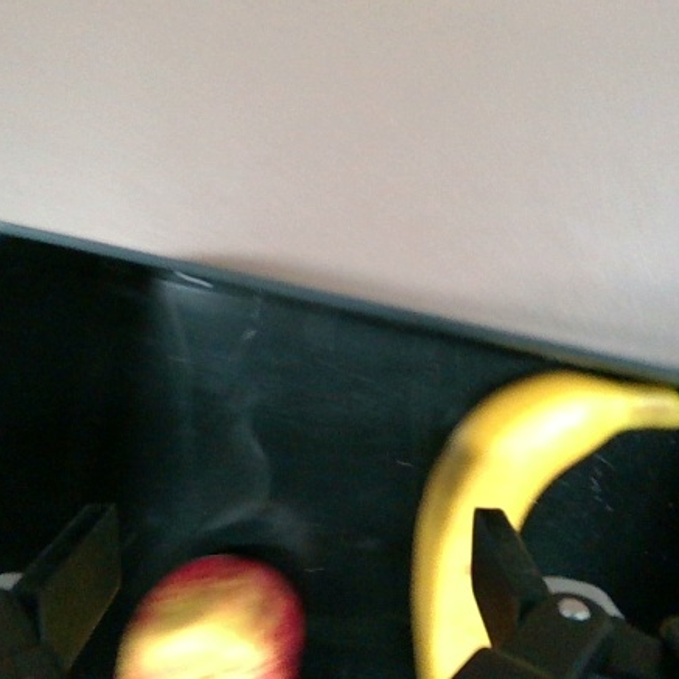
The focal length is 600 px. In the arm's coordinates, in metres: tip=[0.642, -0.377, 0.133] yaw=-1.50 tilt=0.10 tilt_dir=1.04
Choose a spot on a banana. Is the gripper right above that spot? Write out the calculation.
Banana: pixel (515, 463)
Where the gripper would land: (333, 434)
Offset right in the image ~ 0.076 m
Offset up in the image ~ -0.001 m
Image right, in the arm's axes = (cos(yaw), sin(yaw)) = (cos(-1.50), sin(-1.50)) = (0.071, -0.997)
Image up, in the arm's axes = (-sin(yaw), cos(yaw)) = (0.997, 0.071)
Move = offset right * image right + offset up * image up = 0.076 * (0.071, -0.997) + (-0.001) * (0.997, 0.071) = (0.004, -0.076) m
Target = tip + move = (0.642, -0.377) + (0.004, -0.076) = (0.646, -0.453) m
Distance to move = sqrt(0.004**2 + (-0.076)**2) = 0.076 m
Lined up (within 0.02 m)? 0.076 >= 0.02, so no
